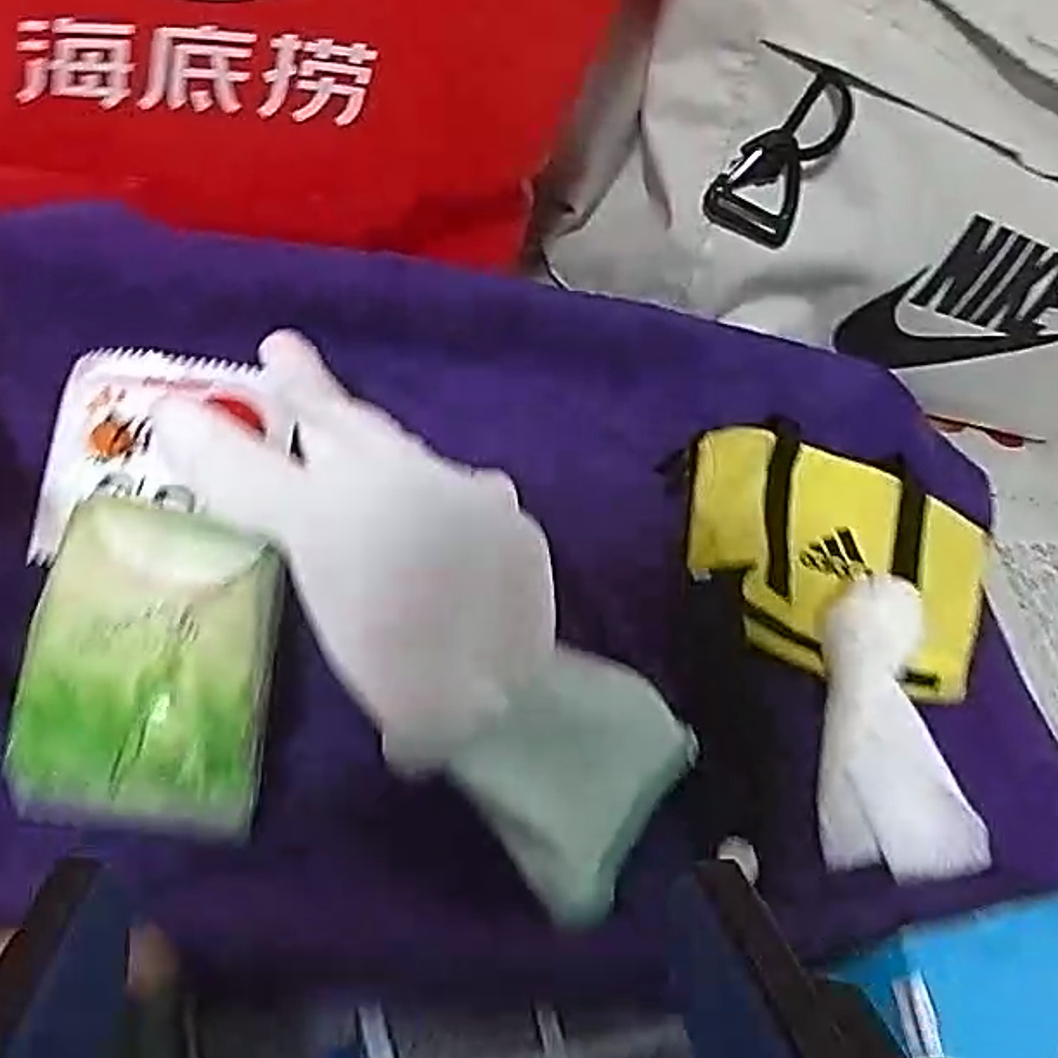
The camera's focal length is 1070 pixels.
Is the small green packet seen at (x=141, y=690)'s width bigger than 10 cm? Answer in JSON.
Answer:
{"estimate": false}
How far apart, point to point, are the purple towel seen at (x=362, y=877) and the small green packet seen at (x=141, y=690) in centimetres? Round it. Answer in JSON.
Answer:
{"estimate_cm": 6}
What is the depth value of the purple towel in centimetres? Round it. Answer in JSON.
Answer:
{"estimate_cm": 23}
